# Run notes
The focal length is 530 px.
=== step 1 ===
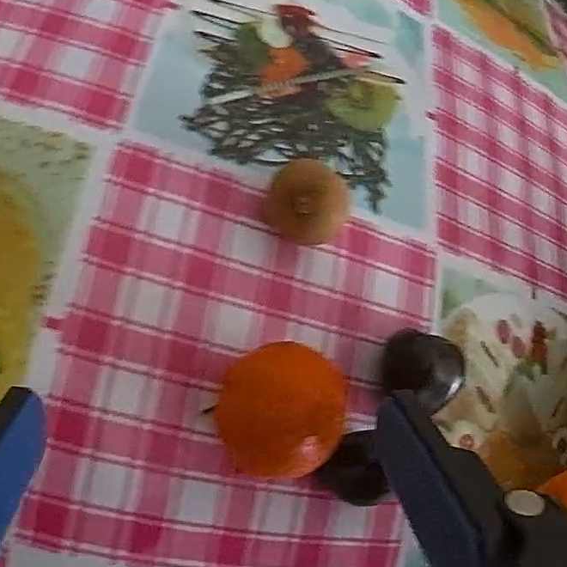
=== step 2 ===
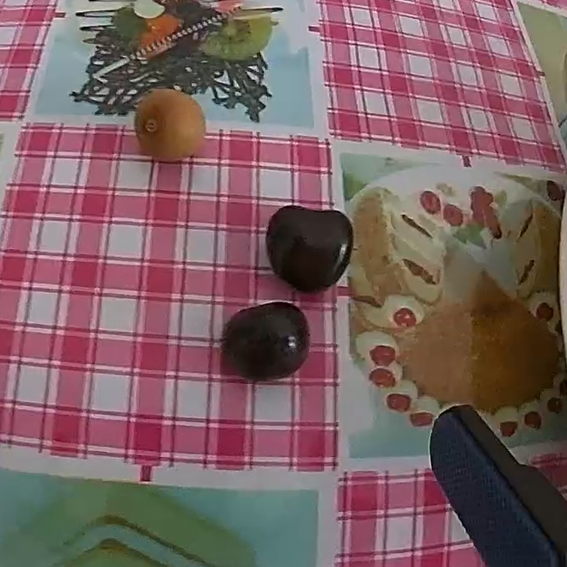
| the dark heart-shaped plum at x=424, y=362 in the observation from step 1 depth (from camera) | 14cm |
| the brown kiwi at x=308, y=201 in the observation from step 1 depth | 15cm |
